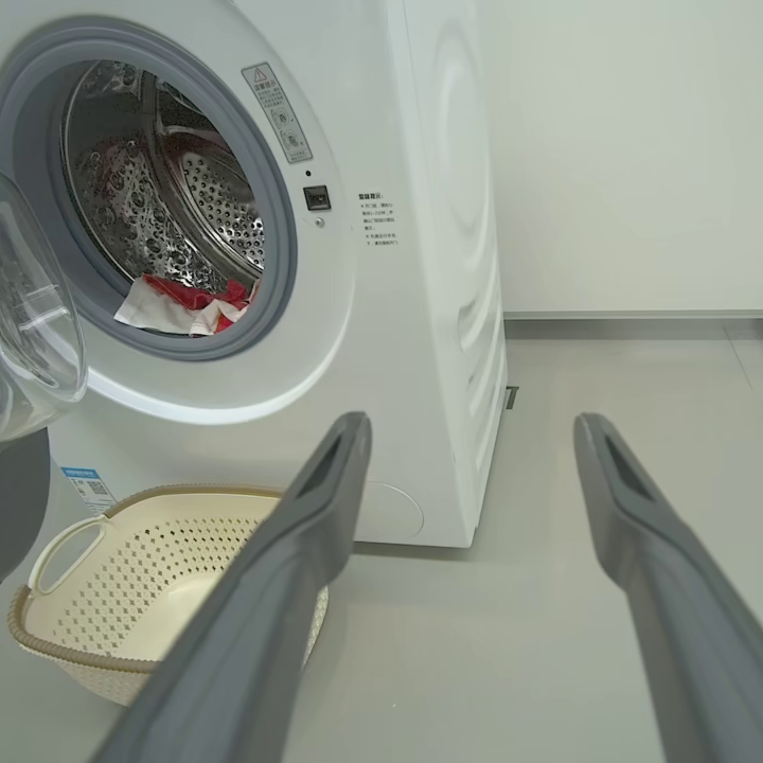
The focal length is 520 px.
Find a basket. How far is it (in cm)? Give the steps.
Position in the image: (100, 621)
Edge pixels: (58, 664), (189, 486)
Span in pixels = √((189 − 58)² + (664 − 486)²) = 221 px
Real span ≈ 23.6 cm
Depth = focal length × real span ÷ span in pixels = 520 × 23.6 ÷ 221 = 55.5 cm
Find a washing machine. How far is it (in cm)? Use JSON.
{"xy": [321, 165], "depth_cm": 44.7}
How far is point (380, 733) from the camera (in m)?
0.522
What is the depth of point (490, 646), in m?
0.592
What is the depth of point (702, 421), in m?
0.909
